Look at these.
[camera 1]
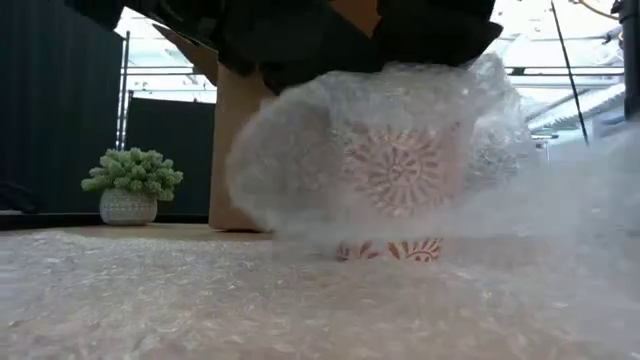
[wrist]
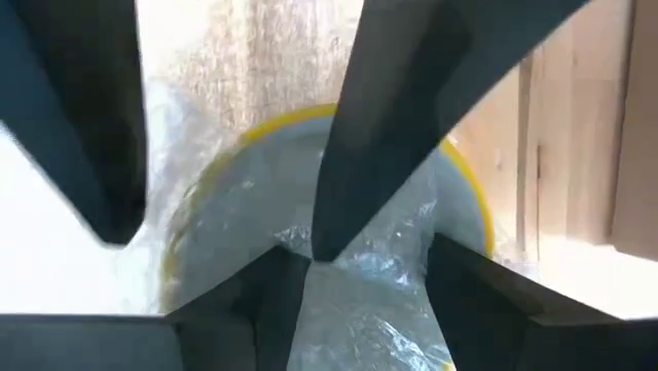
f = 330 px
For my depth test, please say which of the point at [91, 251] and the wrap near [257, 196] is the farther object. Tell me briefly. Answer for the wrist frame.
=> I think the point at [91, 251].
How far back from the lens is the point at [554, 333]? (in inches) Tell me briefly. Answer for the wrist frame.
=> Maybe 2 inches.
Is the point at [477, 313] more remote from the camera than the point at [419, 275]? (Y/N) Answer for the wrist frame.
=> N
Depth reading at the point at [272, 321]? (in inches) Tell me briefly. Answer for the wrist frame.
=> 3 inches from the camera.
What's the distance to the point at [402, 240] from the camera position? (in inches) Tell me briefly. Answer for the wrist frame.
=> 4 inches or so.
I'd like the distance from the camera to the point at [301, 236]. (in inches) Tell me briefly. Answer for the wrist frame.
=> Estimated at 4 inches.
